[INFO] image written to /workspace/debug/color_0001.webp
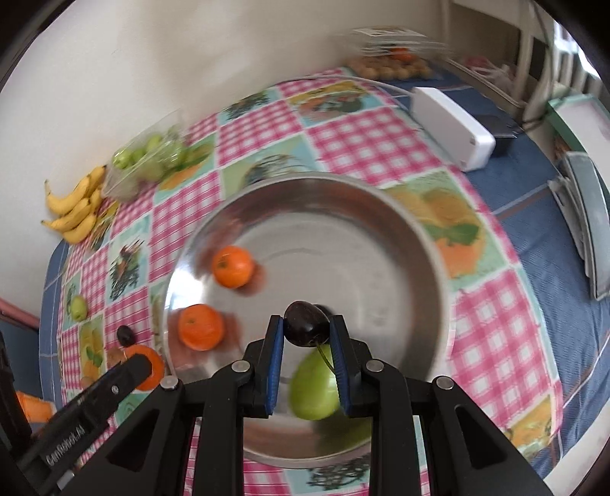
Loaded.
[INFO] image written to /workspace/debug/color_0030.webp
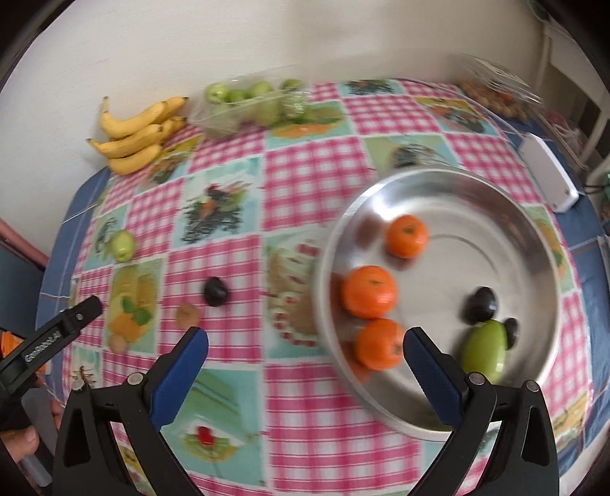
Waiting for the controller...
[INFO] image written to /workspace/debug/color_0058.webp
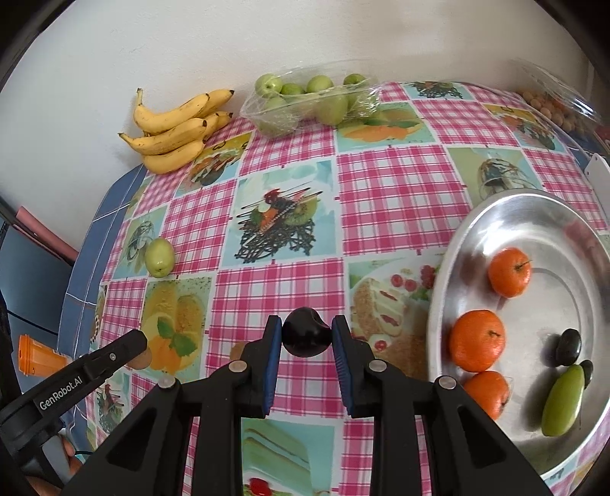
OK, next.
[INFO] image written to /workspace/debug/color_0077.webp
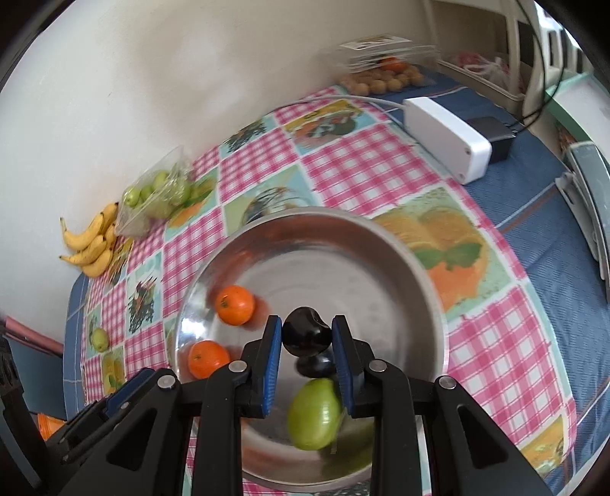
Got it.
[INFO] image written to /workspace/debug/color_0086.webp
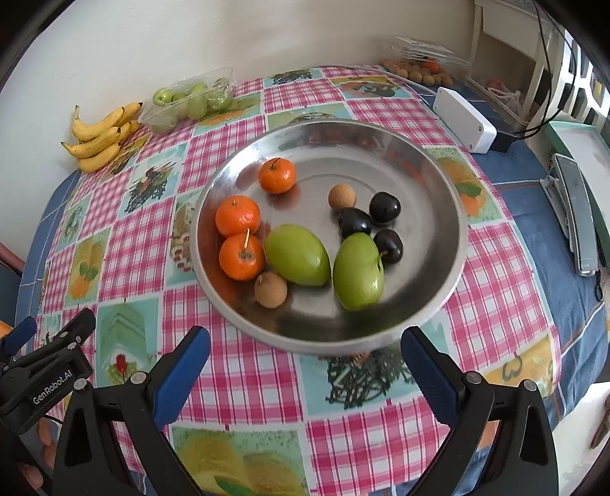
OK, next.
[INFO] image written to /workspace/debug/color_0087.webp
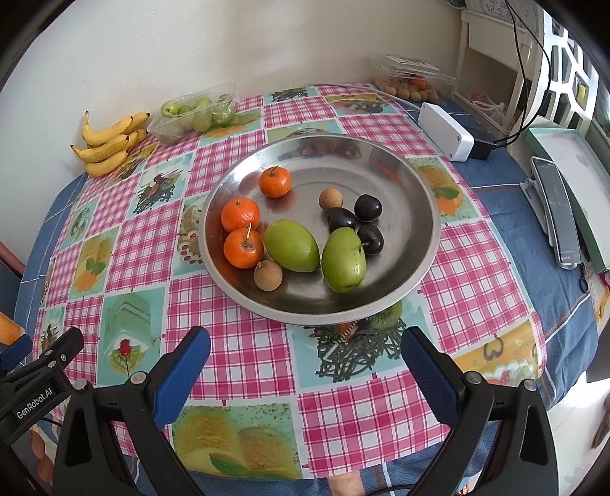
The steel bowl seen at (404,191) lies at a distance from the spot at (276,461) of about twenty-eight centimetres.
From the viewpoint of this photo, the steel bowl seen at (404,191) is twenty-three centimetres away.
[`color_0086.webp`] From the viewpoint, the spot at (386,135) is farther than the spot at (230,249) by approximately four centimetres.
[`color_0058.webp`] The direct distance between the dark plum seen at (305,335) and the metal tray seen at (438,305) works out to eight centimetres.
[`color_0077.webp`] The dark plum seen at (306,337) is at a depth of twelve centimetres.
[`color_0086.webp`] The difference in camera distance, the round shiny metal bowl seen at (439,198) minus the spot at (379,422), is five centimetres.
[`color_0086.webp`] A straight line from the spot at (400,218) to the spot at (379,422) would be seventeen centimetres long.
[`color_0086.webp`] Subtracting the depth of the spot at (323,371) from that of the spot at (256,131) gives thirteen centimetres.
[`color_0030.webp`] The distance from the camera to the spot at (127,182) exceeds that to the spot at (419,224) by eighteen centimetres.
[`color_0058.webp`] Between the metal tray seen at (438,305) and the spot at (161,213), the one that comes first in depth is the metal tray seen at (438,305).
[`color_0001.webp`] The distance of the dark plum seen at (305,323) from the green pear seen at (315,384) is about five centimetres.
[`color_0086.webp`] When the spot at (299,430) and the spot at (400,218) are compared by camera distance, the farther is the spot at (400,218).
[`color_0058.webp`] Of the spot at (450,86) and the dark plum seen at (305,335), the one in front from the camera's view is the dark plum seen at (305,335).
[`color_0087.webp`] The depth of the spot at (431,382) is seven centimetres.
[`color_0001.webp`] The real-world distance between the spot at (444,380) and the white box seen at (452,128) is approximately twenty-four centimetres.
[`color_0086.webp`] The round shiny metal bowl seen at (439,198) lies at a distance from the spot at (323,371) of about seventeen centimetres.
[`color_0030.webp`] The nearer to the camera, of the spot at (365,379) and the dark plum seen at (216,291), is the spot at (365,379).
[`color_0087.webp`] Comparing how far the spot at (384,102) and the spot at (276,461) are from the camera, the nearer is the spot at (276,461).
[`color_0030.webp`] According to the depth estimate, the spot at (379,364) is fourteen centimetres from the camera.
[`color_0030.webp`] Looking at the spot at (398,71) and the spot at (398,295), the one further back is the spot at (398,71).
